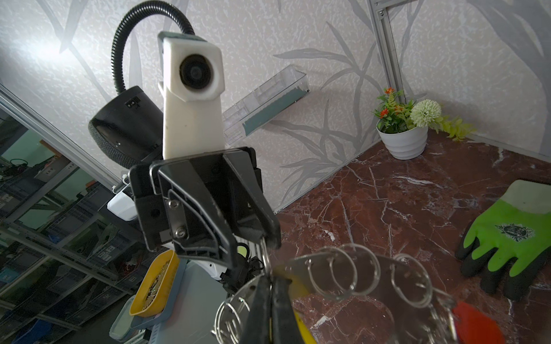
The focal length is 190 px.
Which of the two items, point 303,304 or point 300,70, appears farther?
point 300,70

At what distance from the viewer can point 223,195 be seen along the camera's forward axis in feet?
0.55

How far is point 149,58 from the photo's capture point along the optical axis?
56.8 centimetres

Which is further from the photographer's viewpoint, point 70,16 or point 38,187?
point 38,187

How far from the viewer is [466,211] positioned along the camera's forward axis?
43.9 centimetres

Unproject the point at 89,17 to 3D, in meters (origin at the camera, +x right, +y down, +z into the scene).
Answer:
(-0.466, -0.381, 0.505)

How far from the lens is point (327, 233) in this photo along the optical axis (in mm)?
603

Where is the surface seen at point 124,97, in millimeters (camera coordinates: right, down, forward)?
(-133, -65, 179)

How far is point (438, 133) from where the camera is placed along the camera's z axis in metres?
0.62

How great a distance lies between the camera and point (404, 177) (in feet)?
1.91

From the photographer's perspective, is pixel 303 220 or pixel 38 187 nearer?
pixel 303 220

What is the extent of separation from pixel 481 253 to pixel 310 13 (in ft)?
2.28

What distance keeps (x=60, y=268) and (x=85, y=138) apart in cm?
280.7

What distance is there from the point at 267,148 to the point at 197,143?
2.007 ft

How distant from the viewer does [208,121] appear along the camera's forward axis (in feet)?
0.51

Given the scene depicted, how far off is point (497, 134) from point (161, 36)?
773 mm

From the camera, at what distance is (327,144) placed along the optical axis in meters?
0.80

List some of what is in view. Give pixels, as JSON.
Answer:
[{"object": "keyring", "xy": [383, 268]}]
